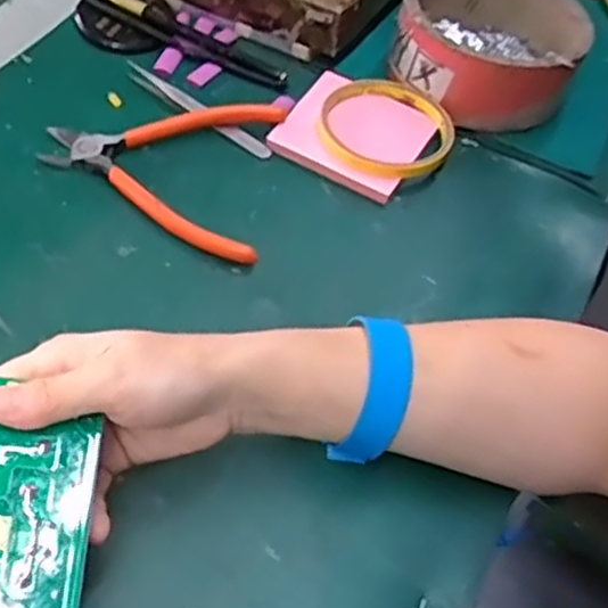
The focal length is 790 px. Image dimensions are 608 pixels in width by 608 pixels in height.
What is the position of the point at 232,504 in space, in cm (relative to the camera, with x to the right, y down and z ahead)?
(-3.2, 9.1, 34.9)

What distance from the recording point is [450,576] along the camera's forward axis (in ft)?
1.129

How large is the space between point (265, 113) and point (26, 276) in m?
0.187

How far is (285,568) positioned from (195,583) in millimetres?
39

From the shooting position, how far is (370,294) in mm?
448

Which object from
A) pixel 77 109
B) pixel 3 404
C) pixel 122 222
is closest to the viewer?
pixel 3 404

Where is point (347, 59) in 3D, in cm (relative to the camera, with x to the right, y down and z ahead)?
(3.2, -18.5, 61.5)

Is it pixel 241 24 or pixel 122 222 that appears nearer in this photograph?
pixel 122 222

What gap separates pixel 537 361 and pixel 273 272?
0.151 metres

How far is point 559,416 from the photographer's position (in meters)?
0.349

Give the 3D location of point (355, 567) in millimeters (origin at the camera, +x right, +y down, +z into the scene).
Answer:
(22, 115, 341)

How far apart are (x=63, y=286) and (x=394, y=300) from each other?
0.601ft

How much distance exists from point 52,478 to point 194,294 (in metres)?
0.163

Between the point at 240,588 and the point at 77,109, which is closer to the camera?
the point at 240,588

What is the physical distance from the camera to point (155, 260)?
17.01 inches

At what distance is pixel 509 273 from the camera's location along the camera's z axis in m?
0.470

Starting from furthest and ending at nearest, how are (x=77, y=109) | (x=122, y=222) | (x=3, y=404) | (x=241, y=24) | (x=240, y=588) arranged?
(x=241, y=24), (x=77, y=109), (x=122, y=222), (x=240, y=588), (x=3, y=404)

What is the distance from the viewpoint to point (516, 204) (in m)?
0.505

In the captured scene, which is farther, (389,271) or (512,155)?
(512,155)

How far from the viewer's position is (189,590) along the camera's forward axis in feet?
1.051

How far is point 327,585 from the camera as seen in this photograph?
0.332m

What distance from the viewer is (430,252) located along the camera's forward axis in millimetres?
468

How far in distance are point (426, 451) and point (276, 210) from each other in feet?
0.585
